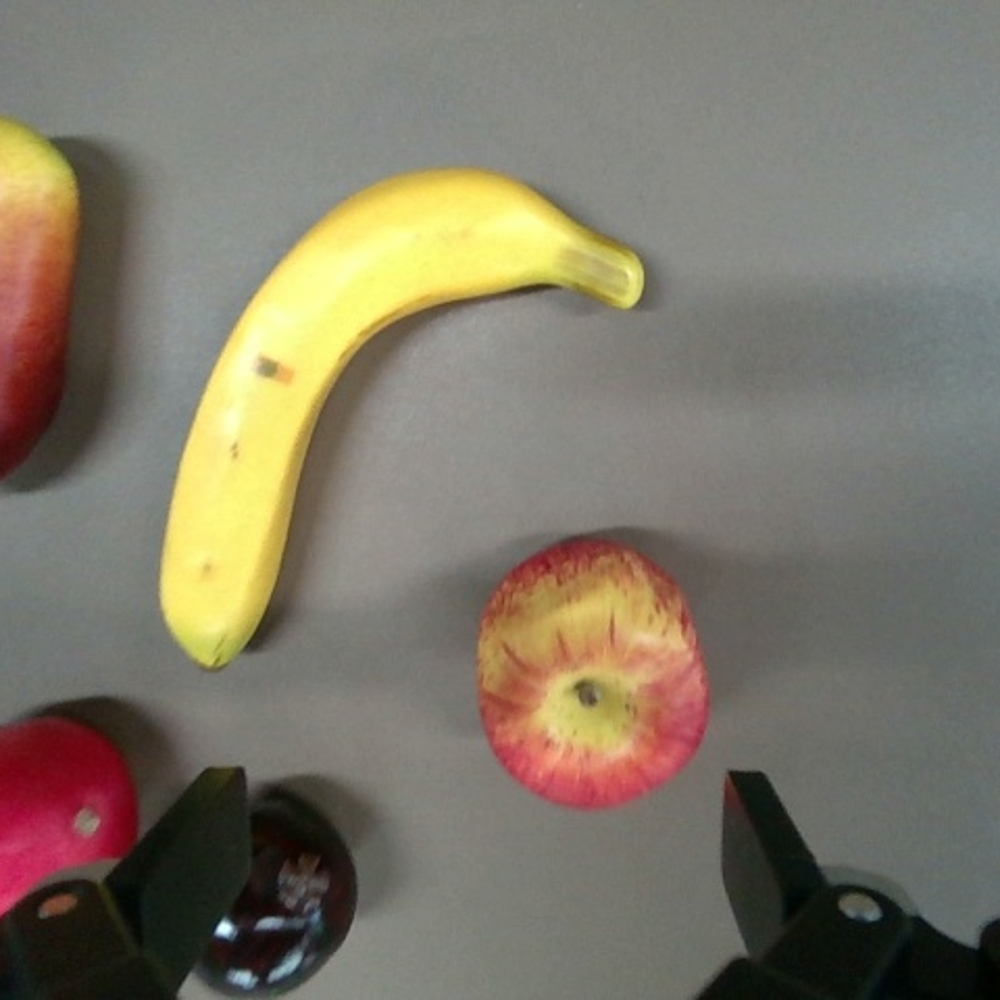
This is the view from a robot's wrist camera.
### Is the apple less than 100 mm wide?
Yes

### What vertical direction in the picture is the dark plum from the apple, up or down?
Down

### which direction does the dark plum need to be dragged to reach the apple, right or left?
Right

